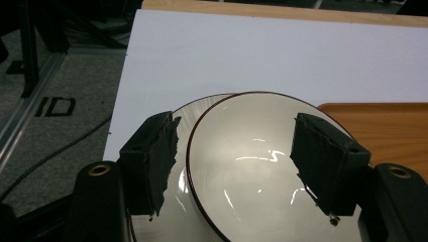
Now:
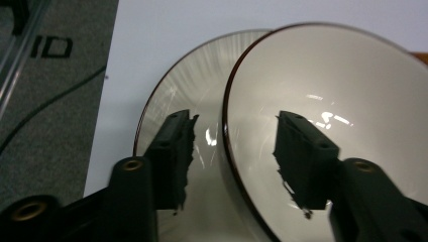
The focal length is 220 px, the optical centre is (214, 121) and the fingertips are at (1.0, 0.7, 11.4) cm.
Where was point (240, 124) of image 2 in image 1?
[206, 166]
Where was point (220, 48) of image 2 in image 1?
[195, 109]
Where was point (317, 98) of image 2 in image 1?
[265, 141]
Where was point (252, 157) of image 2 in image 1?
[217, 191]
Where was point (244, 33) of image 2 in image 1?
[213, 97]
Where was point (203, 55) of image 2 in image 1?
[182, 114]
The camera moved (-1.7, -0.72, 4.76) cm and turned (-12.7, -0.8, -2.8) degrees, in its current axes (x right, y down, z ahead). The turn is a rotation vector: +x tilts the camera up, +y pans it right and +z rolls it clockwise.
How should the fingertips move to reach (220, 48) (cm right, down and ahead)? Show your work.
Same point in image 1: (195, 109)
Lens distortion: small
Without the rotation = (195, 109) rotated by (12.7, 0.8, 2.8) degrees = (199, 58)
Shift in x = 199 - 220 = -21 px
Pixels from centre = 199 - 214 = -15 px
Depth = (focal length × move right - pixels from centre × move ahead) / shift = (220 × (-1.7) - (-15) × 4.76) / (-21) = (-374 - (-71.4)) / (-21) = -302.6 / (-21) = 14.4 cm
Right of the camera = (x - centre x) × depth / focal length = (220 - 214) × 14.4 / 220 = 0.4 cm
Down from the camera = (y - centre y) × depth / focal length = (48 - 121) × 14.4 / 220 = -4.8 cm
From the fingertips = (right, down, depth) - fingertips = (0.4, -4.8, 14.4) - (1.0, 0.7, 11.4) = (-0.6, -5.5, 3.0) cm
Between the fingers? no
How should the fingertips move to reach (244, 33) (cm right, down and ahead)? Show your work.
Same point in image 1: (213, 97)
Lens distortion: small
Without the rotation = (213, 97) rotated by (12.7, 0.8, 2.8) degrees = (219, 46)
Shift in x = 219 - 244 = -25 px
Pixels from centre = 219 - 214 = 5 px
Depth = (focal length × move right - pixels from centre × move ahead) / shift = (220 × (-1.7) - 5 × 4.76) / (-25) = (-374 - 23.8) / (-25) = -397.8 / (-25) = 15.9 cm
Right of the camera = (x - centre x) × depth / focal length = (244 - 214) × 15.9 / 220 = 2.2 cm
Down from the camera = (y - centre y) × depth / focal length = (33 - 121) × 15.9 / 220 = -6.4 cm
From the fingertips = (right, down, depth) - fingertips = (2.2, -6.4, 15.9) - (1.0, 0.7, 11.4) = (1.2, -7.1, 4.5) cm
Between the fingers? no
